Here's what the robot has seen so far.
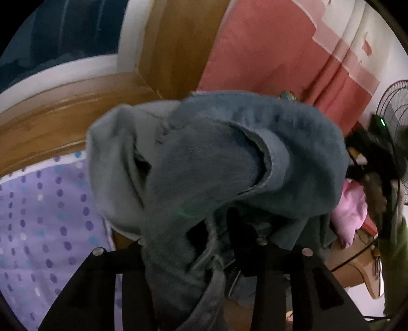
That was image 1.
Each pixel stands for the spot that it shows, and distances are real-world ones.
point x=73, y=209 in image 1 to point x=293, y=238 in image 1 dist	25.4cm
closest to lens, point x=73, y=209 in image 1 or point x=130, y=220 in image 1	Point x=130, y=220 in image 1
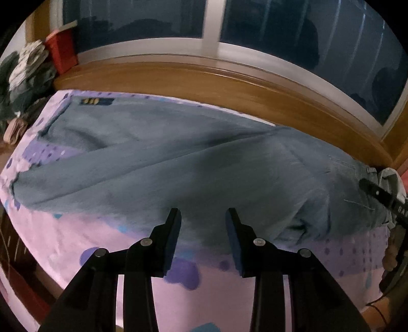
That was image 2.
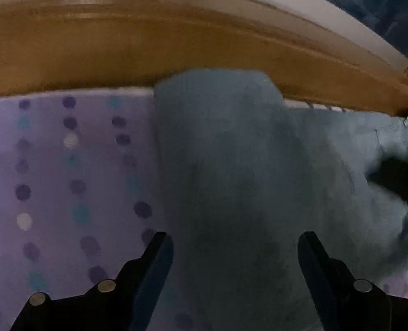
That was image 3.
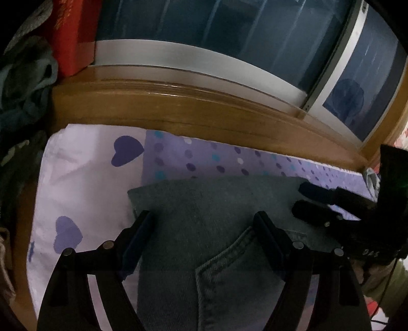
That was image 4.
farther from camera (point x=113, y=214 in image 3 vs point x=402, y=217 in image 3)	Point x=402, y=217 in image 3
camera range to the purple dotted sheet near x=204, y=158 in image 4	20.2cm
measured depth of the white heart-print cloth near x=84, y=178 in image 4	13.1cm
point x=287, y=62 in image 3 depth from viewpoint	25.7cm
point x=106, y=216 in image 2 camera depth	16.7cm
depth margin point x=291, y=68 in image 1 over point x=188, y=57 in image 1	6.8cm
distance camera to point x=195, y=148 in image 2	24.8cm
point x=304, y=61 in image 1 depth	25.6cm
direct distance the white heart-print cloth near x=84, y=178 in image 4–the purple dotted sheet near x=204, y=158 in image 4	14.9cm
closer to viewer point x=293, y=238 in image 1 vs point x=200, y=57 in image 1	Point x=293, y=238 in image 1
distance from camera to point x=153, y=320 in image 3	12.2cm
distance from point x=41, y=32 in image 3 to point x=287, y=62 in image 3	25.0cm
